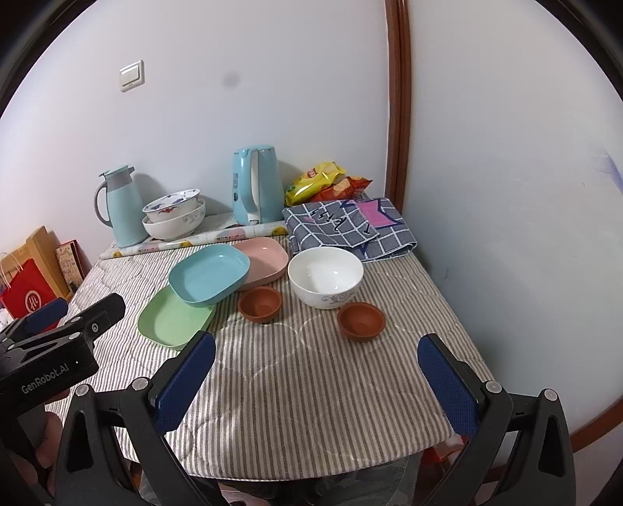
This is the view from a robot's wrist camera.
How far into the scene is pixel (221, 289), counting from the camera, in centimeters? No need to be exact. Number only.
38
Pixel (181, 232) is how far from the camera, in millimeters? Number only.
544
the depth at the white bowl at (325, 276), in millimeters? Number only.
429
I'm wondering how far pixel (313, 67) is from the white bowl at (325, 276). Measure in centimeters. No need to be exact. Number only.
59
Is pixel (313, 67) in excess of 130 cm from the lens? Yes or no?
no
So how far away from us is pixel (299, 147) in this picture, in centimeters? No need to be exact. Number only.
65
